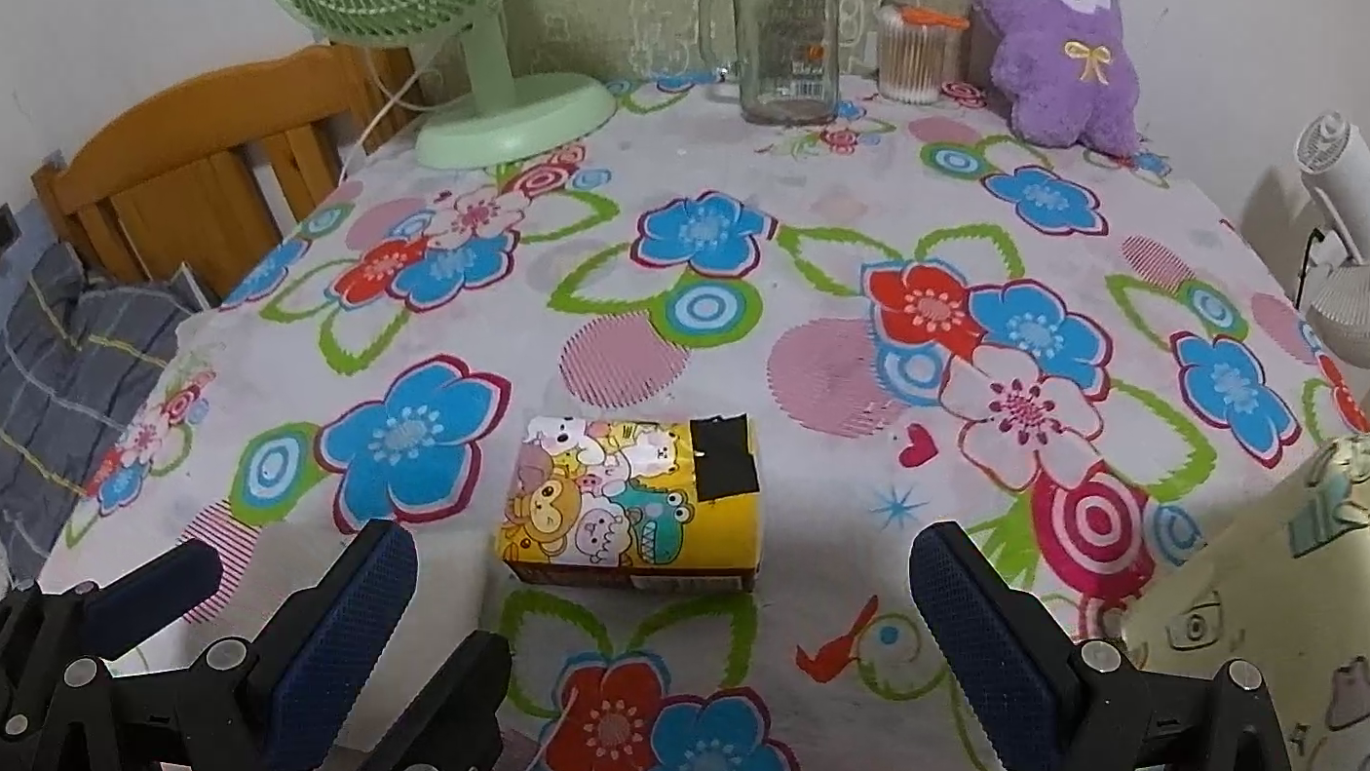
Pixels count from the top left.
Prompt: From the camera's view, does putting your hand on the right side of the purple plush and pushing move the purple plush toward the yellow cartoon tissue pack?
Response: yes

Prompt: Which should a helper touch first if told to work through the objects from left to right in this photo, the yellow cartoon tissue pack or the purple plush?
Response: the yellow cartoon tissue pack

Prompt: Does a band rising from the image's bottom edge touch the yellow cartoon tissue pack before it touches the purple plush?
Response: yes

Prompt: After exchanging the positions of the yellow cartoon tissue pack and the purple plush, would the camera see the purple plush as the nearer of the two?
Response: yes

